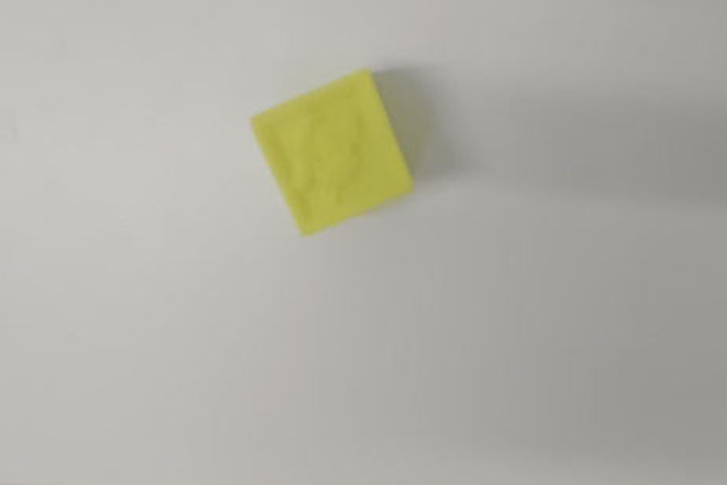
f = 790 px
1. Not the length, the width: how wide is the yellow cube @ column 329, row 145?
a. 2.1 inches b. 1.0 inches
a. 2.1 inches
